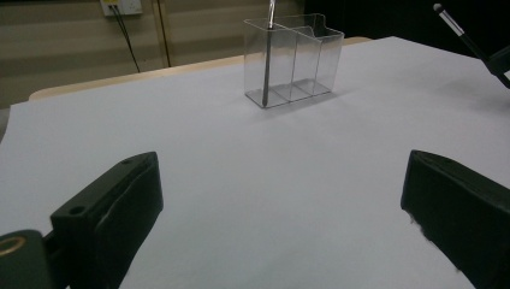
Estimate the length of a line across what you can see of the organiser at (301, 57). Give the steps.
Physical size: about 13.3 cm
Edges: (244, 60), (338, 60)
Apparent size = 338 - 244 = 94 px
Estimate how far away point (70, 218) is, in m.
0.056
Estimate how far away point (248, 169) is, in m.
0.255
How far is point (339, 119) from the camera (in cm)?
33.5
